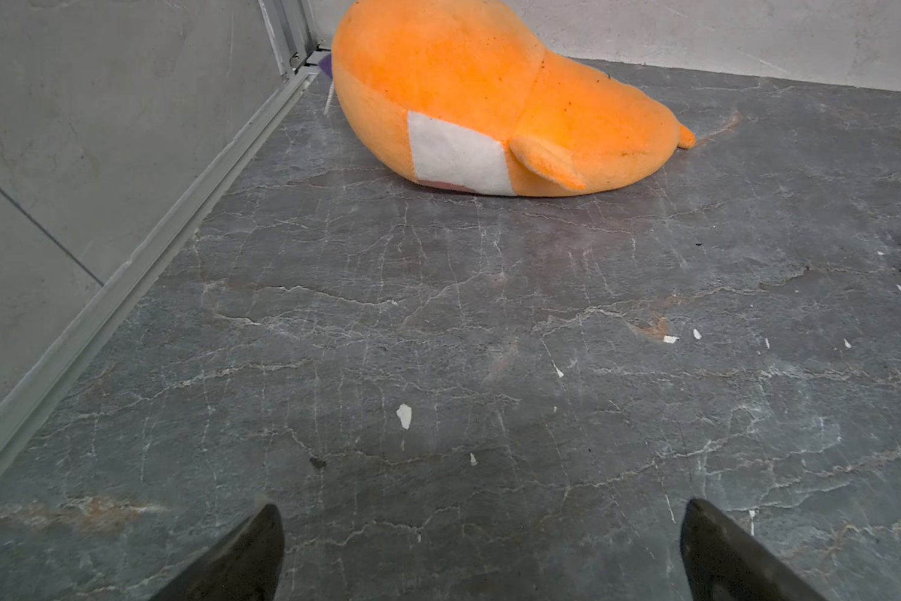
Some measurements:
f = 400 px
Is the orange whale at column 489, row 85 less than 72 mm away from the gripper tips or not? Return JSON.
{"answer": false}
